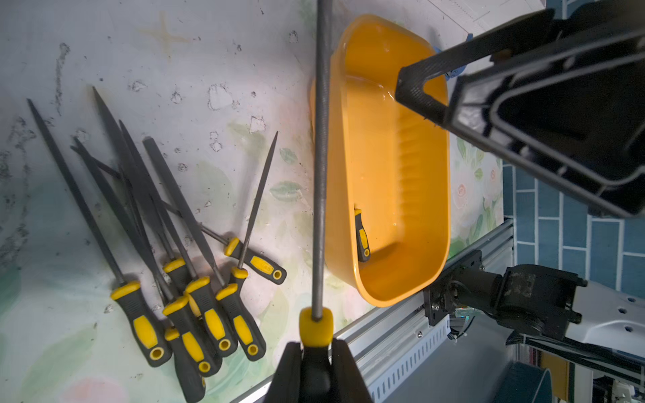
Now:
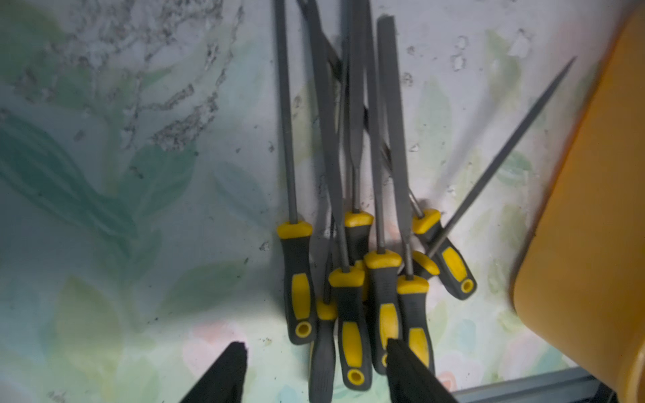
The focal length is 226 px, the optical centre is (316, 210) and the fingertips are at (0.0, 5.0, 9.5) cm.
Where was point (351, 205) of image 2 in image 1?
[168, 256]
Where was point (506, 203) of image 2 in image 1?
[294, 212]
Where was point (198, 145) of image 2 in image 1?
[18, 262]
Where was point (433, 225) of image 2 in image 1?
[236, 247]
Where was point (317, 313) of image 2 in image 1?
[165, 337]
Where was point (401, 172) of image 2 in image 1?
[195, 225]
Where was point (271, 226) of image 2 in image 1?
[108, 293]
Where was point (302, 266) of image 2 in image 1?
[140, 311]
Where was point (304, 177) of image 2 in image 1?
[124, 251]
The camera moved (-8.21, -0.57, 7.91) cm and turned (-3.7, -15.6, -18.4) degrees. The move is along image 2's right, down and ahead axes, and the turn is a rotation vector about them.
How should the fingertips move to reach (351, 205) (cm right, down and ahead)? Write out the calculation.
Same point in image 1: (168, 256)
Lens distortion: small
Corrected for the turn = (168, 256) rotated by (3.7, 15.6, 18.4) degrees = (240, 203)
Shift in x = 240 - 351 = -111 px
Pixels from centre = 240 - 316 = -76 px
Depth = (focal length · move right - pixels from centre · move ahead) / shift = (226 · (-8.21) - (-76) · 7.91) / (-111) = (-1855.46 - (-601.16)) / (-111) = -1254.3 / (-111) = 11.3 cm
Right of the camera = (x - centre x) · depth / focal length = (351 - 316) · 11.3 / 226 = 1.8 cm
Down from the camera = (y - centre y) · depth / focal length = (205 - 210) · 11.3 / 226 = -0.2 cm
Offset = (right, down, depth) - fingertips = (1.8, -0.2, 11.3) - (0.0, 5.0, 9.5) = (1.8, -5.2, 1.8) cm
Between the fingers? no
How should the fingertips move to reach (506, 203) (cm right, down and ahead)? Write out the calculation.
Same point in image 1: (294, 212)
Lens distortion: small
Corrected for the turn = (294, 212) rotated by (3.7, 15.6, 18.4) degrees = (358, 200)
Shift in x = 358 - 506 = -148 px
Pixels from centre = 358 - 316 = 42 px
Depth = (focal length · move right - pixels from centre · move ahead) / shift = (226 · (-8.21) - 42 · 7.91) / (-148) = (-1855.46 - 332.22) / (-148) = -2187.68 / (-148) = 14.8 cm
Right of the camera = (x - centre x) · depth / focal length = (506 - 316) · 14.8 / 226 = 12.4 cm
Down from the camera = (y - centre y) · depth / focal length = (203 - 210) · 14.8 / 226 = -0.5 cm
Offset = (right, down, depth) - fingertips = (12.4, -0.5, 14.8) - (0.0, 5.0, 9.5) = (12.4, -5.5, 5.3) cm
Between the fingers? no
